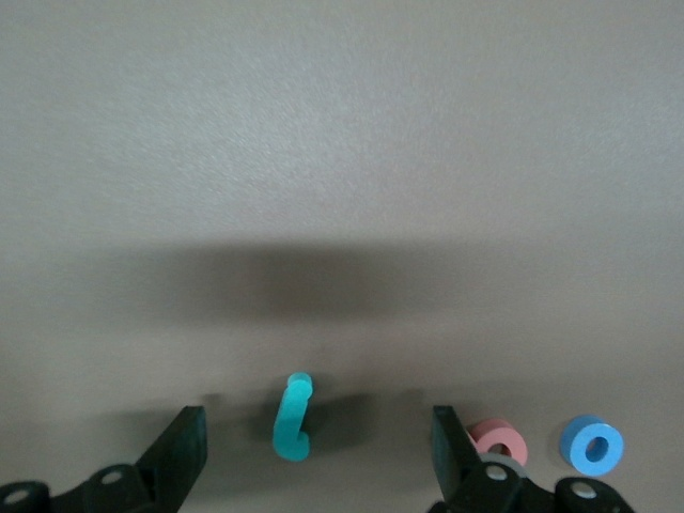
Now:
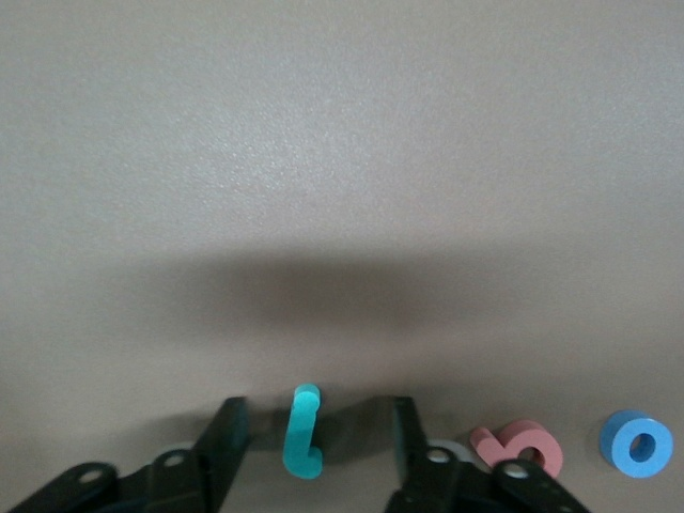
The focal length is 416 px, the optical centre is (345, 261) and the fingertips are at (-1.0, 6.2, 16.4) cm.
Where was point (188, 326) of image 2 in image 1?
[188, 312]
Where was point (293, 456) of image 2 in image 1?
[282, 440]
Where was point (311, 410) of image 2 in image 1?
[303, 398]
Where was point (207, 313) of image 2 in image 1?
[209, 300]
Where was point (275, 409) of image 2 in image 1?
[267, 396]
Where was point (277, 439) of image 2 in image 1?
[266, 425]
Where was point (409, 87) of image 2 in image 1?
[422, 103]
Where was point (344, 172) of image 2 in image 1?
[354, 177]
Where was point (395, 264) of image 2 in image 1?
[393, 265]
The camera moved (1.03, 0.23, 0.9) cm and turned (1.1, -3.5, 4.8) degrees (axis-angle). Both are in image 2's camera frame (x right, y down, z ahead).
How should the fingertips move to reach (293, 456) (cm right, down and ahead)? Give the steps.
Same point in image 1: (282, 440)
Lens distortion: small
Without the rotation = (282, 440) rotated by (-1.1, 3.5, -4.8) degrees = (323, 452)
Shift in x = 323 - 293 = 30 px
Pixels from centre = 323 - 345 = -22 px
Depth = (focal length * move right - pixels from centre * move ahead) / shift = (416 * 1.03 - (-22) * 0.9) / 30 = (428.48 - (-19.8)) / 30 = 448.28 / 30 = 14.9 cm
Right of the camera = (x - centre x) * depth / focal length = (293 - 345) * 14.9 / 416 = -1.9 cm
Down from the camera = (y - centre y) * depth / focal length = (456 - 261) * 14.9 / 416 = 7.0 cm
From the fingertips = (right, down, depth) - fingertips = (-1.9, 7.0, 14.9) - (-1.0, 6.2, 16.4) = (-0.9, 0.8, -1.5) cm
Between the fingers? yes
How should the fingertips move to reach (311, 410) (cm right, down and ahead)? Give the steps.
Same point in image 1: (303, 398)
Lens distortion: small
Without the rotation = (303, 398) rotated by (-1.1, 3.5, -4.8) degrees = (340, 408)
Shift in x = 340 - 311 = 29 px
Pixels from centre = 340 - 345 = -5 px
Depth = (focal length * move right - pixels from centre * move ahead) / shift = (416 * 1.03 - (-5) * 0.9) / 29 = (428.48 - (-4.5)) / 29 = 432.98 / 29 = 14.9 cm
Right of the camera = (x - centre x) * depth / focal length = (311 - 345) * 14.9 / 416 = -1.2 cm
Down from the camera = (y - centre y) * depth / focal length = (410 - 261) * 14.9 / 416 = 5.3 cm
From the fingertips = (right, down, depth) - fingertips = (-1.2, 5.3, 14.9) - (-1.0, 6.2, 16.4) = (-0.2, -0.9, -1.5) cm
Between the fingers? yes
